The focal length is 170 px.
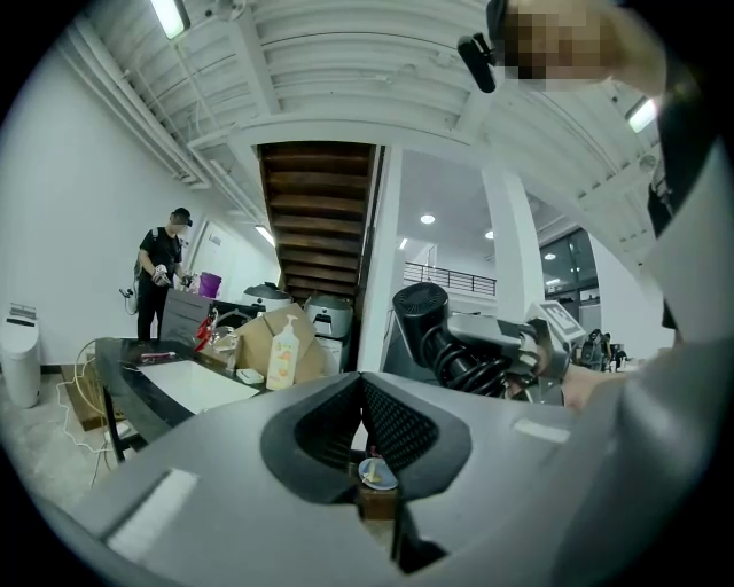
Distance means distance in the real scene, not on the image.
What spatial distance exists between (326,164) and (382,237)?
1.231m

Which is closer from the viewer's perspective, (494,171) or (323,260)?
(494,171)

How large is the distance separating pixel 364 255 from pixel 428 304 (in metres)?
2.252

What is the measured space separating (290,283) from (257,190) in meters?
1.590

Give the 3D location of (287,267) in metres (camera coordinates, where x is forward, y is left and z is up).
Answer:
(2.644, 1.240, 0.387)

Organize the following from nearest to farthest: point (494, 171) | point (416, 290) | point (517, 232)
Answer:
point (416, 290) → point (517, 232) → point (494, 171)

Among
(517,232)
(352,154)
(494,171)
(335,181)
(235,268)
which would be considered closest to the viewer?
(517,232)

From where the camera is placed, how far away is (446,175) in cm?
258.9

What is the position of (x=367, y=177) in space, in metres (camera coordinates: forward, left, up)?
(1.629, -0.035, 1.209)

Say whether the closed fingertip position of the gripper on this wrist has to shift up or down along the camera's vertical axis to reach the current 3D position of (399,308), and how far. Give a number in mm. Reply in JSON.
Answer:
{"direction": "up", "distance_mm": 31}

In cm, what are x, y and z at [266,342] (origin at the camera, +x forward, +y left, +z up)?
(68.9, 43.0, -22.4)

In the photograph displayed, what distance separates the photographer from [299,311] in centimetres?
116.6

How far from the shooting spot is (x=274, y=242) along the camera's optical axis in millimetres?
2203

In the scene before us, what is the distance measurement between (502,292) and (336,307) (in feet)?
4.850

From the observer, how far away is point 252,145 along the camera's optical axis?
125.7 cm

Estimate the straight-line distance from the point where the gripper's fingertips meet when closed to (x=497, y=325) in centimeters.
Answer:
13.1

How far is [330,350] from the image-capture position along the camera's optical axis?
131.9 cm

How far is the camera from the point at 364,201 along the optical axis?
187.6cm

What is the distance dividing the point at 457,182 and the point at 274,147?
118.90 inches

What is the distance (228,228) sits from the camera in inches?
103.67

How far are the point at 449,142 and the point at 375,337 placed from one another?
166.6 centimetres

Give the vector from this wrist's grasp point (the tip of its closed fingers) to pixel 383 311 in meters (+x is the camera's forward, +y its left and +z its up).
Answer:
(0.865, -0.102, -0.059)

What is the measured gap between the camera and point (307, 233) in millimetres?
2224

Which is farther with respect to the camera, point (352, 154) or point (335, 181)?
point (335, 181)

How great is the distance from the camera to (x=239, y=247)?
3.027 metres

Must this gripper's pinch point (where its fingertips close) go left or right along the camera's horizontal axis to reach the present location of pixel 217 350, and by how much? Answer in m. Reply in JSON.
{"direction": "left", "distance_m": 0.610}
